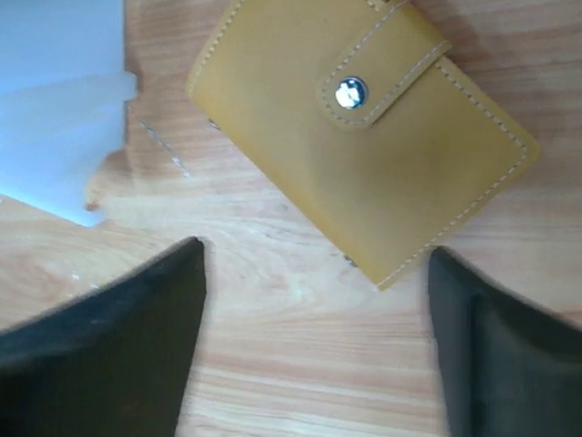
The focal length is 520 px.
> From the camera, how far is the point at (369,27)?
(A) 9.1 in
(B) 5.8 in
(B) 5.8 in
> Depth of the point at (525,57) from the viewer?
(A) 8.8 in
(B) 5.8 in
(B) 5.8 in
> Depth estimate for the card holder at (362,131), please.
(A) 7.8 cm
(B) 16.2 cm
(B) 16.2 cm
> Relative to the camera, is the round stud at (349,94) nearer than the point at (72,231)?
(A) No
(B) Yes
(B) Yes
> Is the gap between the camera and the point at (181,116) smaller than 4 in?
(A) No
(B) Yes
(A) No
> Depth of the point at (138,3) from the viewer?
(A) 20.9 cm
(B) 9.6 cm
(A) 20.9 cm
